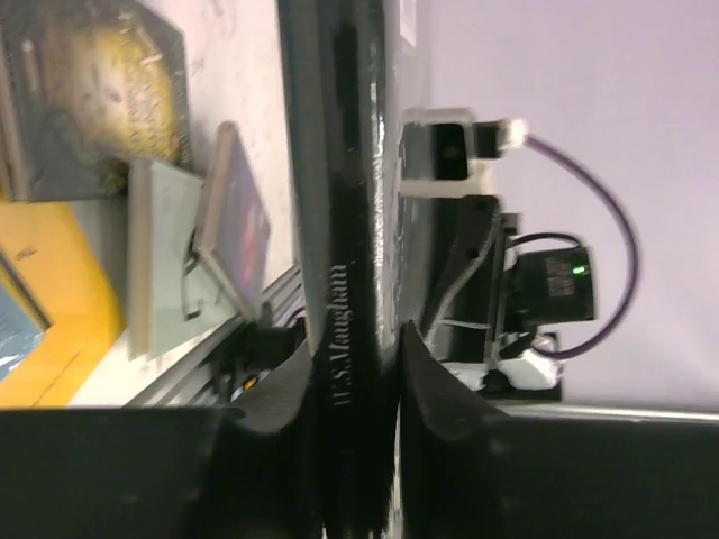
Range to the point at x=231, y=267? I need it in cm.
45.8 centimeters
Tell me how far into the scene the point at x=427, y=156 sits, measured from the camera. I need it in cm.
27.5 centimeters
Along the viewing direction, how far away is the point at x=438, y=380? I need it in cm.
9.3 centimeters
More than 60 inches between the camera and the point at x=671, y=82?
nope
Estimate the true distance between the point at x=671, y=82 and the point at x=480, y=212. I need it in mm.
700 millimeters
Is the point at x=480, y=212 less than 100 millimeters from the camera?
nope
